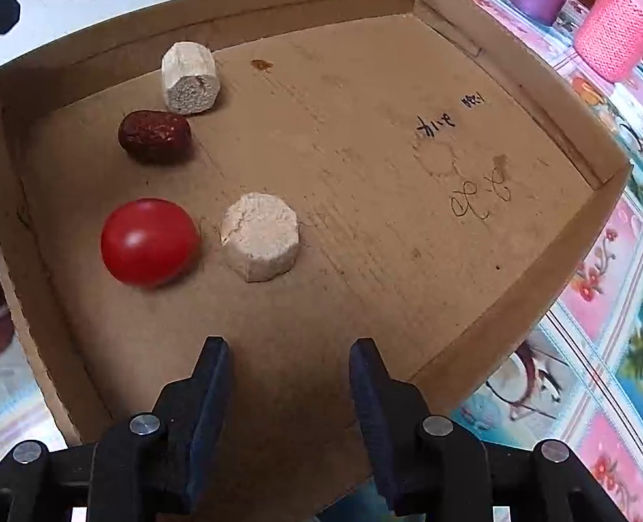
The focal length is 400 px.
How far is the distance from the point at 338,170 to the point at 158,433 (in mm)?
132

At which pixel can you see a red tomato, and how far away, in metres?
[150, 241], 0.115 metres

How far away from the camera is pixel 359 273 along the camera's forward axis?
0.153 meters

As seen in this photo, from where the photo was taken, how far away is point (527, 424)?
0.145m

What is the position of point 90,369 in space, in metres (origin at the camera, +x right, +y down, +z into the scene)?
(-0.076, 0.037, 0.114)

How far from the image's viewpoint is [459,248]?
169mm

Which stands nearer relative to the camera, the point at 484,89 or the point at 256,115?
the point at 256,115

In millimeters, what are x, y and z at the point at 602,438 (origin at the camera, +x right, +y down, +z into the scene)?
(141, 88, 149)

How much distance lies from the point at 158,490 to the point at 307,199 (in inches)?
4.91

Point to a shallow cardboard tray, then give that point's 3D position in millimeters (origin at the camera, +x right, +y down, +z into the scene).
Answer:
(489, 160), at (93, -54, 201)

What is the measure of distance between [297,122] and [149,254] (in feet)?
0.332

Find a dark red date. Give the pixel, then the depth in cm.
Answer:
(155,137), 14.3 cm

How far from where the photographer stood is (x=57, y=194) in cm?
13.8

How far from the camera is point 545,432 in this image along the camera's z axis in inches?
5.70

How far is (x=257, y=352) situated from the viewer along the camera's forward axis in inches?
5.19

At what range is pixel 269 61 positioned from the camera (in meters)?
0.198

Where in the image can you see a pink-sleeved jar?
(627, 13)

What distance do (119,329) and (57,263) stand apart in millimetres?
37

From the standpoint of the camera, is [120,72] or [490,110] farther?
[490,110]

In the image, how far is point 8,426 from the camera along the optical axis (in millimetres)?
100
